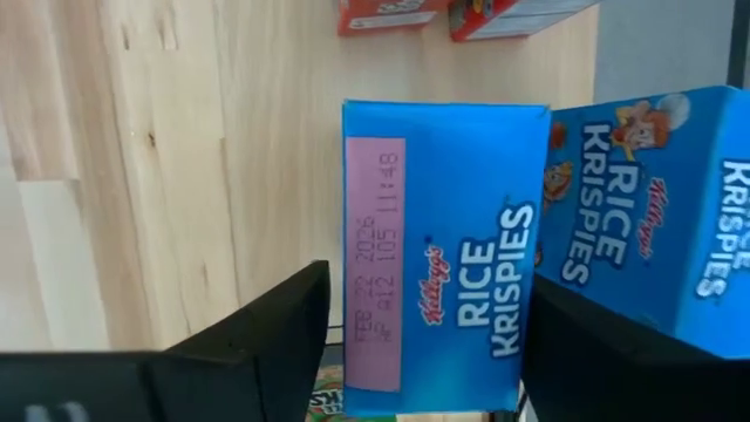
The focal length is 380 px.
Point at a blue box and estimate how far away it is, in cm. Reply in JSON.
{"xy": [443, 160], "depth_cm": 7.3}
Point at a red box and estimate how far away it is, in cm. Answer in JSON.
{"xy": [368, 16], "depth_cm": 15.5}
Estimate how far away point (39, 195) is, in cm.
30.0
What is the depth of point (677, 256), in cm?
9.3
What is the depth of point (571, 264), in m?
0.131
